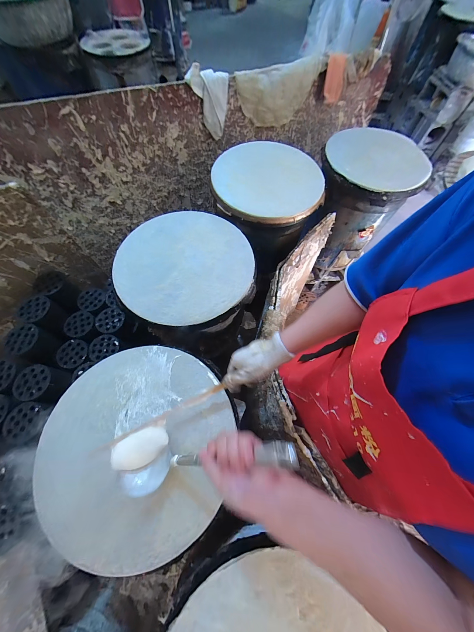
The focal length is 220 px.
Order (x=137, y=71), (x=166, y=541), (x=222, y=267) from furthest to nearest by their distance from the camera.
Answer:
1. (x=137, y=71)
2. (x=222, y=267)
3. (x=166, y=541)

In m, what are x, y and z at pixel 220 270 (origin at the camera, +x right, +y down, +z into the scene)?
(-0.044, -0.126, 0.611)

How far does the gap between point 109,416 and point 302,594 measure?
1.487 ft

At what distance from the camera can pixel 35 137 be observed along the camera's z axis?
73.9 centimetres

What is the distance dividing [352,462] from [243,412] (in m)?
0.42

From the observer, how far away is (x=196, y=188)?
110.8 centimetres

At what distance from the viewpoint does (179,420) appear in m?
0.45

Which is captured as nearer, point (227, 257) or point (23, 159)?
point (227, 257)

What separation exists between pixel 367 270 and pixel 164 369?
44.0cm

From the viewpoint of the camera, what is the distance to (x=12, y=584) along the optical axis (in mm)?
602

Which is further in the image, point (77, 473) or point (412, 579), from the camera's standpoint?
point (77, 473)

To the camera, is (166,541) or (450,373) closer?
(450,373)

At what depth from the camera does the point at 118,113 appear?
770 mm

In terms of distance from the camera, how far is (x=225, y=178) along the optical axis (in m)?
0.78

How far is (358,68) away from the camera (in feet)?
3.07

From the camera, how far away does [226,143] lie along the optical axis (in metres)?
0.98

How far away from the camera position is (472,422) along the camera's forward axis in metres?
0.19

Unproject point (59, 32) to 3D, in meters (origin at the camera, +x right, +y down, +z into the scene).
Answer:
(-0.976, -1.559, 1.219)

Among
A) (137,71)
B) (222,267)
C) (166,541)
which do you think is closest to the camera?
(166,541)

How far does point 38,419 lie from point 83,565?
0.38 metres

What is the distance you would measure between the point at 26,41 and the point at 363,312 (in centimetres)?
202.0

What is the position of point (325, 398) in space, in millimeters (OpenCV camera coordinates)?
(171, 160, 431)

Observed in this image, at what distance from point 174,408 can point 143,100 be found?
1.00 meters
